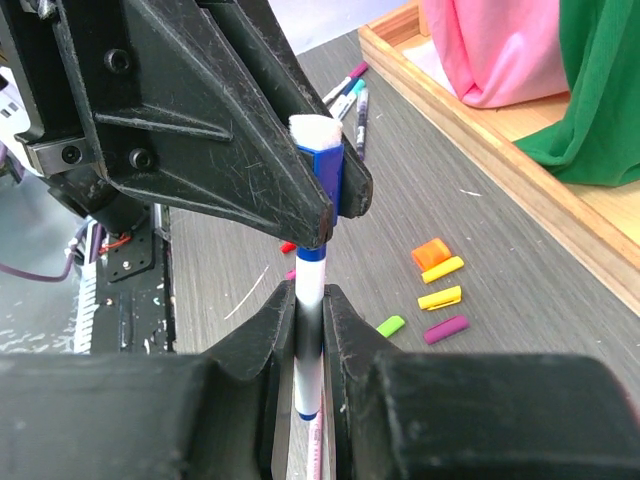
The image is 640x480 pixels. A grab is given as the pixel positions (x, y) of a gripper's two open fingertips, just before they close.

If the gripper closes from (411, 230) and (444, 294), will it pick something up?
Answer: No

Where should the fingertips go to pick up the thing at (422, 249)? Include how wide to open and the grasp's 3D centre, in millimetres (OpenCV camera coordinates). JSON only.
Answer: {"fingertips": [[403, 263], [473, 259]], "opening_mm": 69, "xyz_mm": [127, 17, 404]}

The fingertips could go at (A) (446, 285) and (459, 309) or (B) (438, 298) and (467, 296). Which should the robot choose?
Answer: A

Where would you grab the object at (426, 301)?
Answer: [[435, 290], [445, 311]]

